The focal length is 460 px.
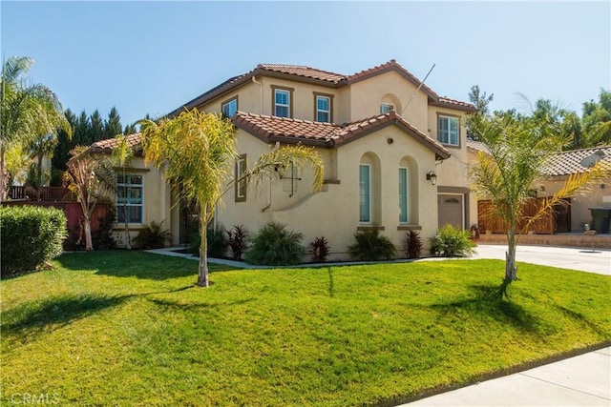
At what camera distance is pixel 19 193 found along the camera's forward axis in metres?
28.8

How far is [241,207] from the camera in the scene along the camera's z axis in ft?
50.3

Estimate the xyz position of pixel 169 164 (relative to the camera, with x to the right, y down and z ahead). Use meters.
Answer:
(-3.00, -0.86, 10.17)

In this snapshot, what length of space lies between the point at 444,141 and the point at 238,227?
13165 mm

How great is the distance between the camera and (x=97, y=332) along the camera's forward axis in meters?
6.71

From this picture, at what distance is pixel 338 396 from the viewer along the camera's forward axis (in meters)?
5.66

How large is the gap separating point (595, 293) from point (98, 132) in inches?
1291

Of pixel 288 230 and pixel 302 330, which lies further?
pixel 288 230

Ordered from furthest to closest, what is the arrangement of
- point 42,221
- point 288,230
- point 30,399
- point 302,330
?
point 288,230, point 42,221, point 302,330, point 30,399

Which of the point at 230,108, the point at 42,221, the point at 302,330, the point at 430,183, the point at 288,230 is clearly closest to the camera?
the point at 302,330

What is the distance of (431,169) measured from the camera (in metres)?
16.8

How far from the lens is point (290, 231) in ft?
45.4

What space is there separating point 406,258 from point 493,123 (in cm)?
585

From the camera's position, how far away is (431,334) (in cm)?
757

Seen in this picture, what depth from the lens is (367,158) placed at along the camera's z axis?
15.8 m

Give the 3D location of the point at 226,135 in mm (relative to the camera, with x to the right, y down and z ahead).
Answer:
(-1690, -1455, 9898)

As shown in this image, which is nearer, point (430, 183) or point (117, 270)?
point (117, 270)

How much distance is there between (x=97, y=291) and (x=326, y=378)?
5241 mm

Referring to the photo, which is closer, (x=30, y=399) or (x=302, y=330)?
(x=30, y=399)

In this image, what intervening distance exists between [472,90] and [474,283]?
161 feet

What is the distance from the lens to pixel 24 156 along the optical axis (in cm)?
2933

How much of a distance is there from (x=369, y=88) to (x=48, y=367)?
1720 centimetres

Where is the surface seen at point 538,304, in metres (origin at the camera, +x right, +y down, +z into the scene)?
(4.92, 2.13, 9.72)
